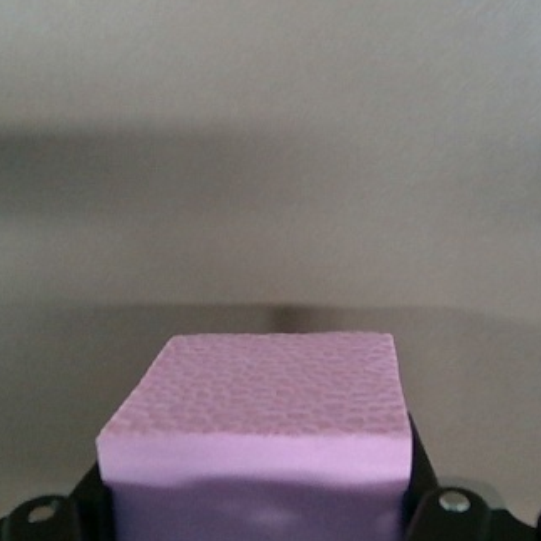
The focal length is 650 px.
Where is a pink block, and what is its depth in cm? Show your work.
Location: (255, 454)
Edge pixels: (101, 467), (409, 467)
Size in the image = 409 - 101 = 308 px
Real size ≈ 5.6 cm
Distance from the camera = focal length × real size / size in the image = 650 × 5.6 / 308 = 11.8 cm
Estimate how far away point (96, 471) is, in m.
0.127
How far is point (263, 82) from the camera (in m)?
0.204
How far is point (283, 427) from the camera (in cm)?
11.6
